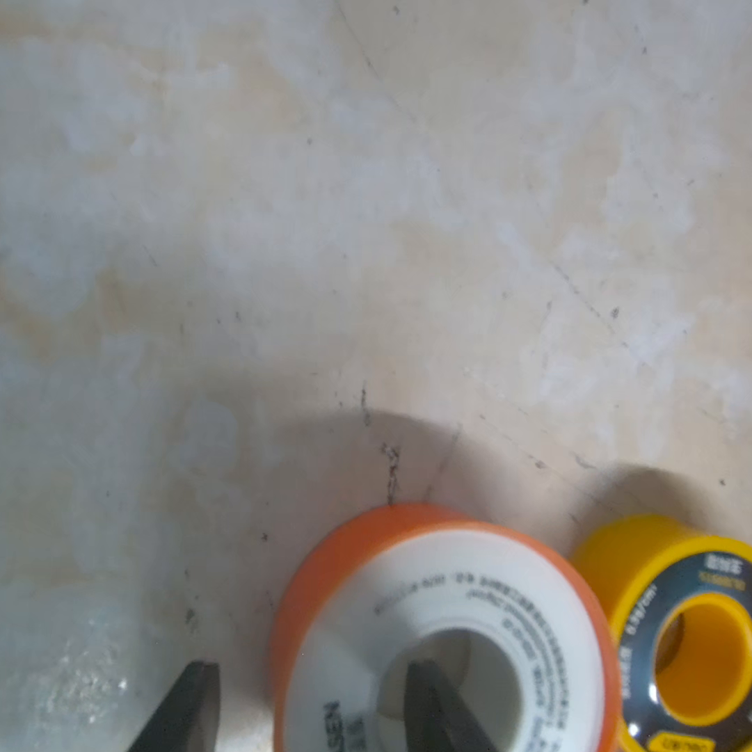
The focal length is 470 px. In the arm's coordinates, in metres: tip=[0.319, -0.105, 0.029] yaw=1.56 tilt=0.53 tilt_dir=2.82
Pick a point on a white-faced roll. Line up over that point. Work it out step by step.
White-faced roll: at (421, 584)
Going straight down, the gripper lands at: (322, 681)
Error right in the image: about 0.019 m
Error up in the image: about 0.019 m
Image right, in the arm's axes = (cos(yaw), sin(yaw)) = (cos(1.56), sin(1.56)) = (0.011, 1.000)
Image up, in the arm's axes = (-sin(yaw), cos(yaw)) = (-1.000, 0.011)
Move = error right * image right + error up * image up = 0.019 * (0.011, 1.000) + 0.019 * (-1.000, 0.011) = (-0.019, 0.019) m
Target = tip + move = (0.319, -0.105) + (-0.019, 0.019) = (0.300, -0.086) m
Length of the move = sqrt((-0.019)^2 + 0.019^2) = 0.027 m
Lined up to begin with (within 0.02 m)? 0.027 >= 0.02, so no
